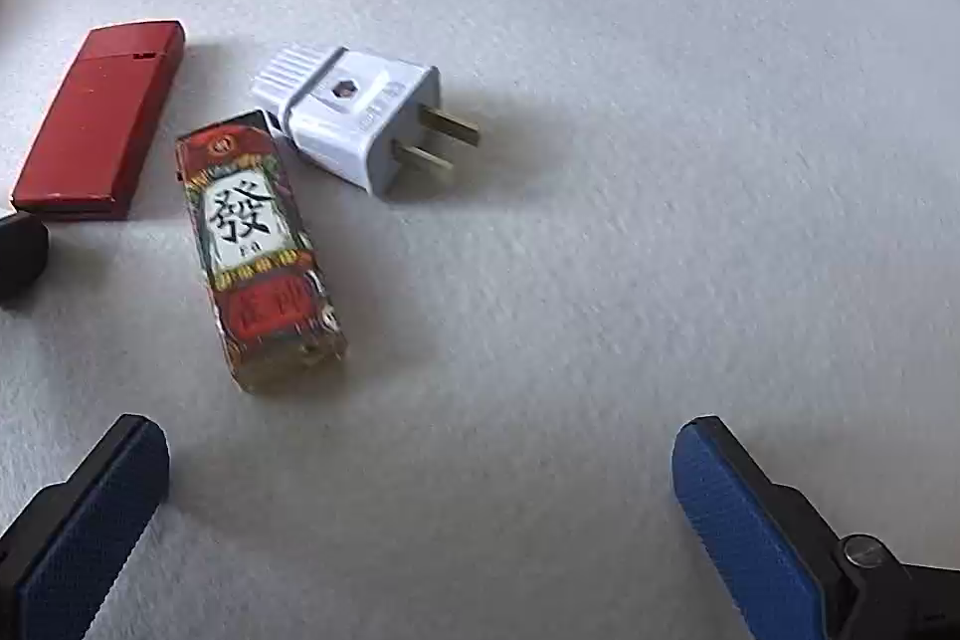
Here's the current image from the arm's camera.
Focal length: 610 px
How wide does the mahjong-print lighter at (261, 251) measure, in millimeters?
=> 24mm
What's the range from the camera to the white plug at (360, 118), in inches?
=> 5.3in
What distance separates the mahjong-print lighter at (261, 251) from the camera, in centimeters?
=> 12.4cm
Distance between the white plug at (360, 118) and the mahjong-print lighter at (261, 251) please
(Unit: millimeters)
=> 36mm
